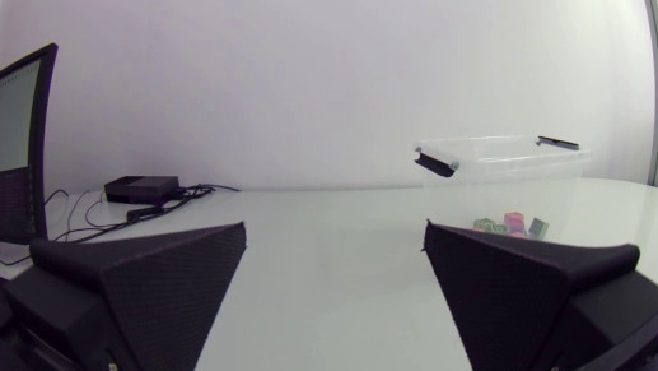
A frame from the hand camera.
* **sensor-to-point at x=315, y=148 distance (centimetres):** 78.6
* **depth reading for the point at x=117, y=186 (centimetres):** 72.2
* **the point at x=259, y=112 distance from lens (centimetres):** 76.2
* **spatial distance the point at x=335, y=304 to the point at x=315, y=148 (centimetres):** 50.3
* **the point at x=124, y=216 range from camera (centimetres):** 63.0
* **the point at x=273, y=51 camera depth (centimetres):** 70.8
* **measured depth of the point at x=335, y=304 (centimetres):** 35.6
* **the point at x=208, y=37 observed depth (centimetres):** 69.8
